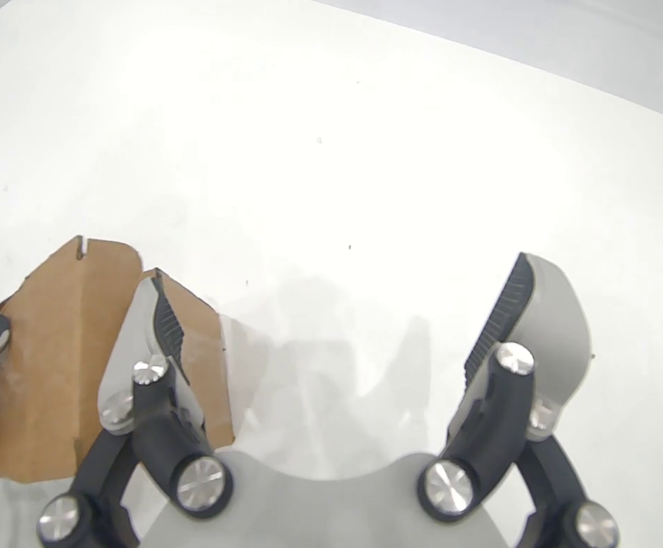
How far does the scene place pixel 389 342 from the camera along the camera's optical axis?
22.2 centimetres

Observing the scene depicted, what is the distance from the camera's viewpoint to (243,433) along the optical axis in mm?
201

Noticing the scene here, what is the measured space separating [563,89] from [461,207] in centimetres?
18.6

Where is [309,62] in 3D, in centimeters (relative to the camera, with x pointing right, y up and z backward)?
(-1.9, 21.7, -32.8)

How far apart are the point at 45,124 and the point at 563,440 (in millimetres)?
491

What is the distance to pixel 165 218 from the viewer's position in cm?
25.6

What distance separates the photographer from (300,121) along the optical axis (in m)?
0.296

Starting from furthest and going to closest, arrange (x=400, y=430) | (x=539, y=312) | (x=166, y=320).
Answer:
(x=400, y=430), (x=166, y=320), (x=539, y=312)

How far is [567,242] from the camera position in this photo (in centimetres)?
25.2

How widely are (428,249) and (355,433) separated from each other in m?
0.134

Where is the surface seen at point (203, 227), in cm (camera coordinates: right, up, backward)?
(-9.6, 3.6, -25.3)

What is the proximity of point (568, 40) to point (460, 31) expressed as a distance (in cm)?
45.6

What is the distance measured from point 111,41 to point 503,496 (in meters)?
0.540

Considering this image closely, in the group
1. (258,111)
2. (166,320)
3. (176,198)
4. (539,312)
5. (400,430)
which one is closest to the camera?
(539,312)

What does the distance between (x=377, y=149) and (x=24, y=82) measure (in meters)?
0.391

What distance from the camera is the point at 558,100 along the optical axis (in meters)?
0.310

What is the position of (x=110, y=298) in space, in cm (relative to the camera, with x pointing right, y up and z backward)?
(-8.9, -1.0, -13.2)

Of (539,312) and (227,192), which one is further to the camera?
(227,192)

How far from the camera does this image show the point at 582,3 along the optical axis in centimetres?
145.3

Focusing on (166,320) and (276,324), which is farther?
(276,324)

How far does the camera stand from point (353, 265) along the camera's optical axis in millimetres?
243

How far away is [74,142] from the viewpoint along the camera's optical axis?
286mm

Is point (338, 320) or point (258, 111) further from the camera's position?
point (258, 111)
